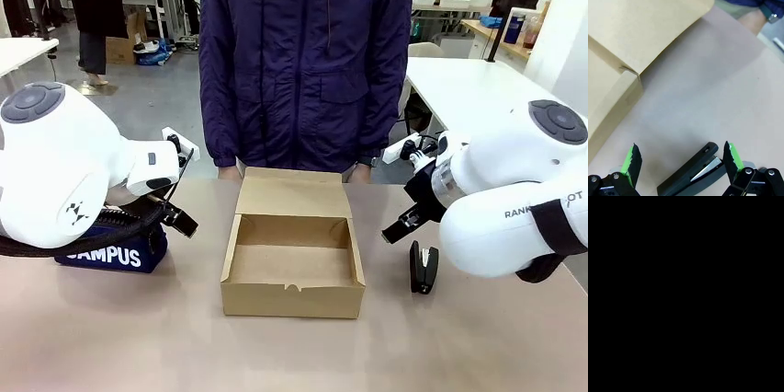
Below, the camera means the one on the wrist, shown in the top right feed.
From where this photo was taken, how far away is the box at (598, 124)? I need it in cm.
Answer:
15.0
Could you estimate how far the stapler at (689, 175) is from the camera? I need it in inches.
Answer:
8.5
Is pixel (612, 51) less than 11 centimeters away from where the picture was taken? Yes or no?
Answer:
No.
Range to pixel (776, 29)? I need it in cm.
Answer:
129.2
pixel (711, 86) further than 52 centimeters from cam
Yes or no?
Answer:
No.
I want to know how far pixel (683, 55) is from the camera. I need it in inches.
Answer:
11.0
